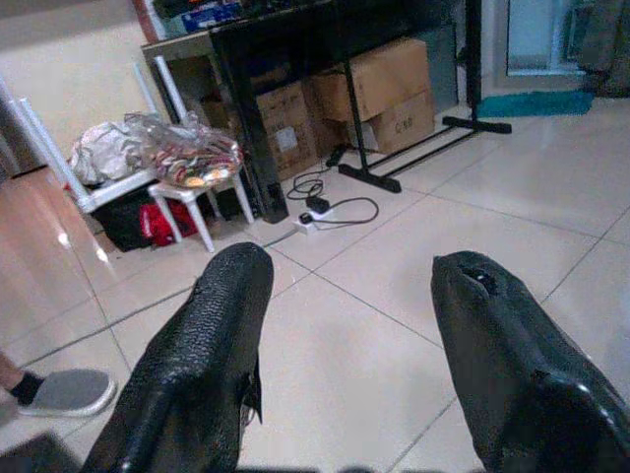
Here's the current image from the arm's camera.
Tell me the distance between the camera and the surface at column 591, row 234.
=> ~1088 millimeters
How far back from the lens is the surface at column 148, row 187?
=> ~1509 millimeters
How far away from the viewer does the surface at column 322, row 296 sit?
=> ~1122 millimeters
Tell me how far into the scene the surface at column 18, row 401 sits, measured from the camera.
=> ~993 millimeters
